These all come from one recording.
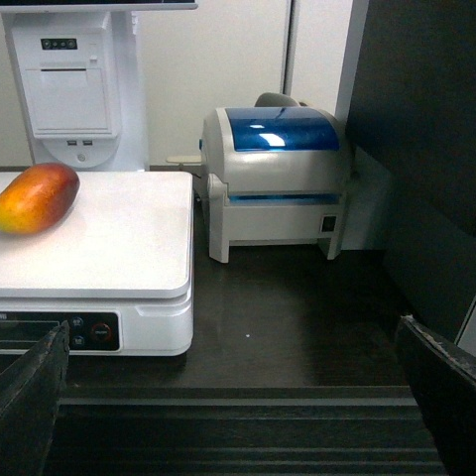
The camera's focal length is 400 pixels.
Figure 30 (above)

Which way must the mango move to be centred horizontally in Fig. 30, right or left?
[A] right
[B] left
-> A
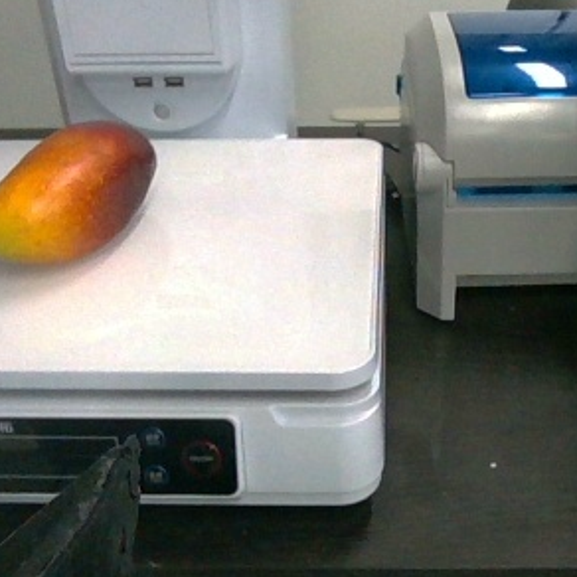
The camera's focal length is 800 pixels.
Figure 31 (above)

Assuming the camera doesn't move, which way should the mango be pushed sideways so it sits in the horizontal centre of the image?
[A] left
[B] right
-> B
